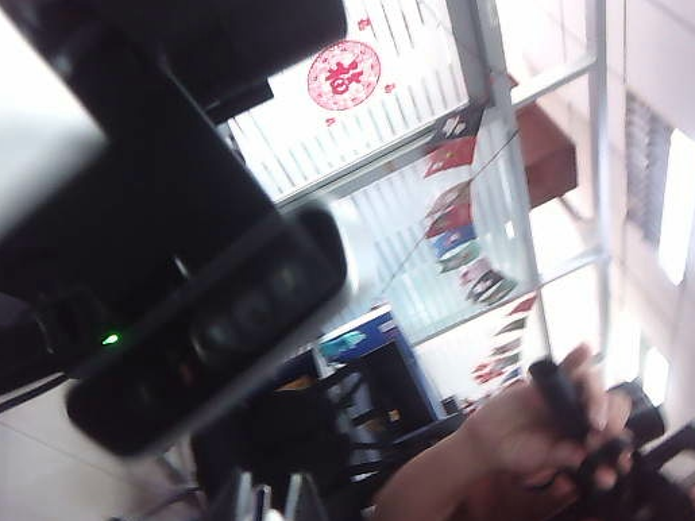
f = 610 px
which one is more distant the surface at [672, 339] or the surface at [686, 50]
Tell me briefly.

The surface at [672, 339], it's more distant.

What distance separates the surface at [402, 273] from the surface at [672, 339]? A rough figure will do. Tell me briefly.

Straight line: 5 ft.

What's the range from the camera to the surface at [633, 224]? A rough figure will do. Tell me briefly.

Estimated at 10 ft.

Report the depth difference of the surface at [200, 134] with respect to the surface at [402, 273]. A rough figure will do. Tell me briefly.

Around -8 ft, I think.

